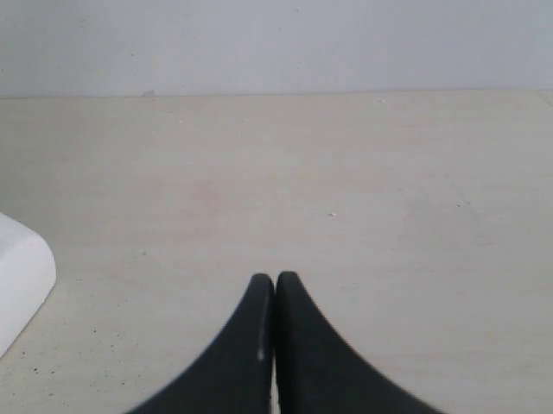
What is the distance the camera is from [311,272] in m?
0.368

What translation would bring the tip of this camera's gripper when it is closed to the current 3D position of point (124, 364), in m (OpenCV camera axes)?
(-0.105, 0.091, 0.181)

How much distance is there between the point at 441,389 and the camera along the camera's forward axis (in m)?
0.281

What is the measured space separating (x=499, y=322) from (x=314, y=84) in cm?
45.4

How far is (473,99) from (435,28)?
122 millimetres

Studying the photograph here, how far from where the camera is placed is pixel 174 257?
38.6 centimetres

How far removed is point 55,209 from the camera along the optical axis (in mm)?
451

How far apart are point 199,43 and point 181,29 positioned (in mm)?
30

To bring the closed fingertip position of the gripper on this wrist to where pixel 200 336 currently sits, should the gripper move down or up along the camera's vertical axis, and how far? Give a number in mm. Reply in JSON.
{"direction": "down", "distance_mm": 78}

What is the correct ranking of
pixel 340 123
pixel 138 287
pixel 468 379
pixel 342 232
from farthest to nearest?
pixel 340 123 > pixel 342 232 > pixel 138 287 > pixel 468 379

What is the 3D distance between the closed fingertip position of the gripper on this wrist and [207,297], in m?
0.241

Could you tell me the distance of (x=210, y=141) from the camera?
1.848ft

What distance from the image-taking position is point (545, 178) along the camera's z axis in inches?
18.64

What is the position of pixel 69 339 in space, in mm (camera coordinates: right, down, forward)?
(-153, 112, 320)

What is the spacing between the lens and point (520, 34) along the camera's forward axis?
2.065ft

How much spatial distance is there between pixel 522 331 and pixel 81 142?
531 millimetres

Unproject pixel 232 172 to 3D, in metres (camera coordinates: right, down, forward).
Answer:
(-0.050, -0.021, 0.502)

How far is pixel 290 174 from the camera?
494mm

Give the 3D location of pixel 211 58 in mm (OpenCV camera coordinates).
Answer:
(-98, -201, 652)

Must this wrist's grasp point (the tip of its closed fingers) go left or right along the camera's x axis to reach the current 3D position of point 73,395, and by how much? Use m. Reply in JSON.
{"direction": "left", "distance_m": 0.133}

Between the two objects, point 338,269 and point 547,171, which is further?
point 547,171

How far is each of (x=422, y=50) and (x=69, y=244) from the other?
545 mm

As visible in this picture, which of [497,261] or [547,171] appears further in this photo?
[547,171]

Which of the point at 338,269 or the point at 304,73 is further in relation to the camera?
the point at 304,73

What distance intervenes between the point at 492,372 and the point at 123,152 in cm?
45.8

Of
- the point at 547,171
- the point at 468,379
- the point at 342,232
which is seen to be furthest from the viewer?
the point at 547,171

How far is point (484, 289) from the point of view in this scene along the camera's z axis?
349 millimetres
